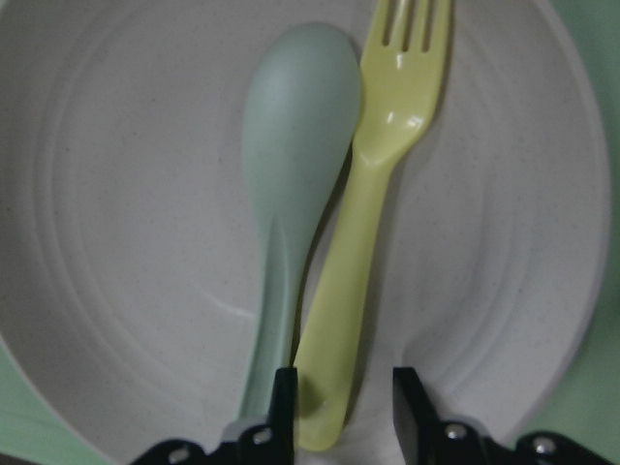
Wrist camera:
What's the depth of the mint-green spoon at pixel column 291, row 145 in this frame, in inches? No need to be exact. Spell it out.
Five inches.
The off-white plate at pixel column 125, row 242 — depth, in inches? No need to be exact. Spell it out.
Seven inches.
checking depth order, the spot at column 363, row 407 or the spot at column 482, row 116 nearer the camera?
The spot at column 482, row 116.
What distance is the yellow fork at pixel column 373, row 224 from the camera at, in inches? No need to be exact. Spell it out.
Six inches.
Work out how far the spot at column 18, row 208 is from the camera's viewpoint. Answer in inches. No need to be exact. Spell it out.
Six inches.
depth from camera for the spot at column 325, row 364
Answer in inches. No need to be exact. Spell it out.
Six inches.
